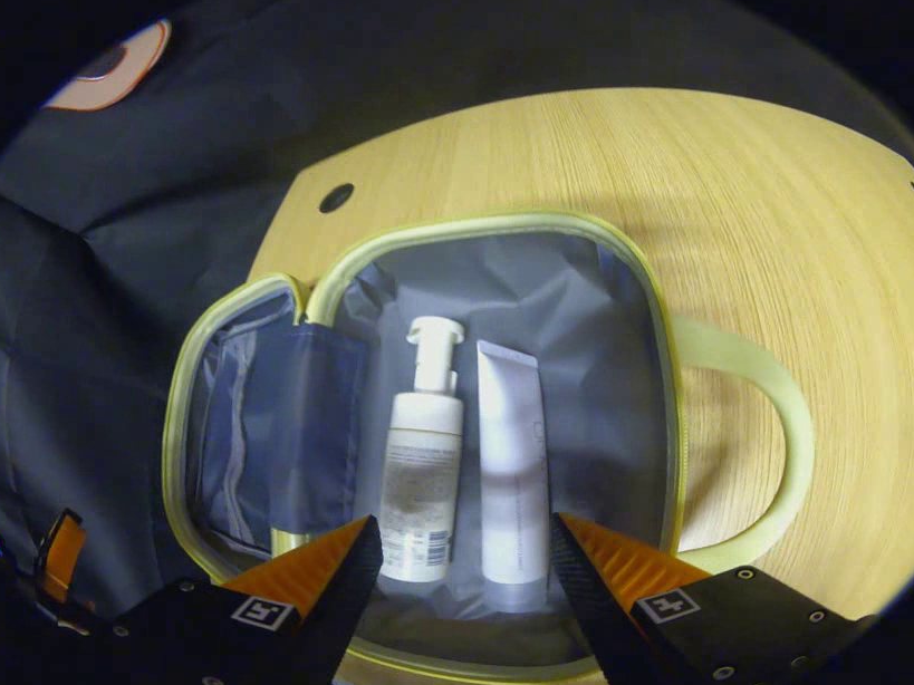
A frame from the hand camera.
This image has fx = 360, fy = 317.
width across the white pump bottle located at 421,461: 4.5 cm
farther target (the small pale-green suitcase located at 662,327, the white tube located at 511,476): the white tube
